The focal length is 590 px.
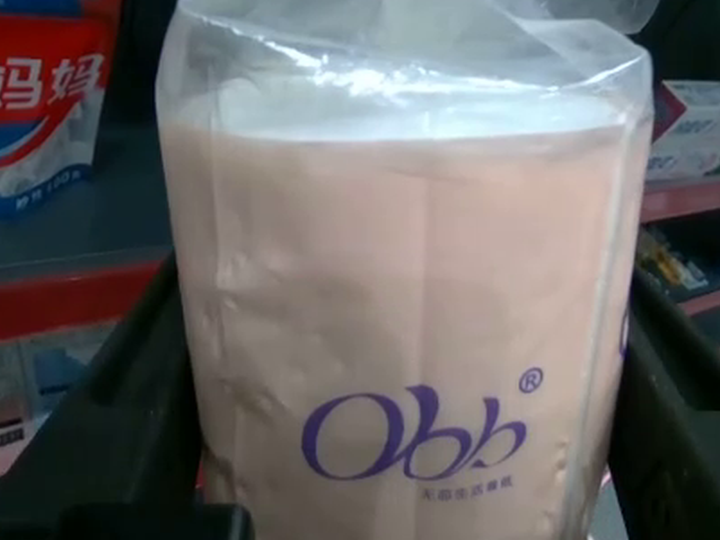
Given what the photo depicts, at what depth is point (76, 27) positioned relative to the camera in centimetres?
30.3

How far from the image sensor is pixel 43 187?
0.371 m

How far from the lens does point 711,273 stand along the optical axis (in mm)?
1287

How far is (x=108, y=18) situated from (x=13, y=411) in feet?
1.609

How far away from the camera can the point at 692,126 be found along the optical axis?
605 millimetres

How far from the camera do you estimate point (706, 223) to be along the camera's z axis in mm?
1347

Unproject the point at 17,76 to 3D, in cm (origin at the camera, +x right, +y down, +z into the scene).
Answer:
(-18.3, -10.4, 30.5)

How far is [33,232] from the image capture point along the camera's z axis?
0.364 meters

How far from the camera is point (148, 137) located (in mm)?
442

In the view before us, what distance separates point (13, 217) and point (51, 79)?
0.328ft

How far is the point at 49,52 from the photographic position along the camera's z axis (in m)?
0.305

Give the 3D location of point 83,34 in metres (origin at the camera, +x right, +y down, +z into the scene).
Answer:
(-0.149, -0.127, 0.309)

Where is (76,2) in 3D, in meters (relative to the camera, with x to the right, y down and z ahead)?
(-0.146, -0.138, 0.293)

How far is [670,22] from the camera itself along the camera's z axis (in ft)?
3.110
